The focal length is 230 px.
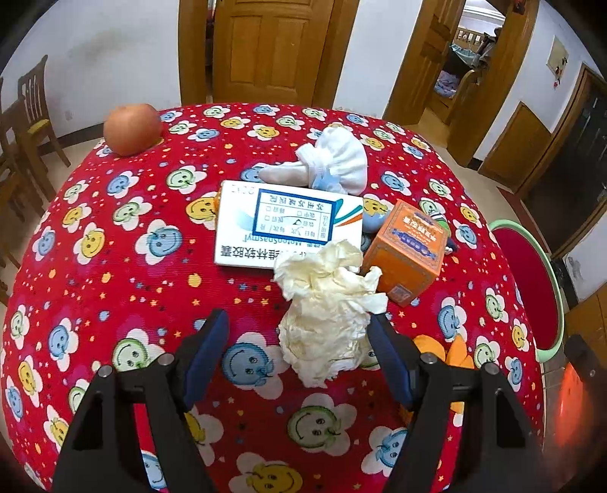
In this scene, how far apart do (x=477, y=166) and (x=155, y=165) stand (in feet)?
7.801

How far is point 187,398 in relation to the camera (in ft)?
0.197

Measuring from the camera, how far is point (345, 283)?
106 mm

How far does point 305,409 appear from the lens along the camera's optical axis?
0.339 feet

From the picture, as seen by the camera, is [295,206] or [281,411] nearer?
[281,411]

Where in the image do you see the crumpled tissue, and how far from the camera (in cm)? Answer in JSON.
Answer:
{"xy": [328, 307], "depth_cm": 10.1}

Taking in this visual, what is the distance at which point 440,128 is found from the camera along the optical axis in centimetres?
210.2

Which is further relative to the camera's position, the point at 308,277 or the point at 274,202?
the point at 274,202

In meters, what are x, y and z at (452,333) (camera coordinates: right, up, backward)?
(0.116, -0.063, -0.142)

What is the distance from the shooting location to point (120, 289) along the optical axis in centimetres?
12.3

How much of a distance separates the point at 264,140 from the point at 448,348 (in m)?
0.269

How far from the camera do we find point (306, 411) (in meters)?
0.103

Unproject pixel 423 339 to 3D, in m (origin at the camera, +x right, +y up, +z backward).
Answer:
(0.073, -0.053, -0.117)

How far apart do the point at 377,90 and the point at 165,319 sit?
1.581 meters

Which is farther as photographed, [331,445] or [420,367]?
[331,445]

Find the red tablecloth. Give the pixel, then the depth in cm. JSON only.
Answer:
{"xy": [114, 273], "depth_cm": 12.8}

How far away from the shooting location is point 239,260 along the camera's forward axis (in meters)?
0.128

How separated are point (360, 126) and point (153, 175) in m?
0.290

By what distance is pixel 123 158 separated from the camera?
0.200 meters
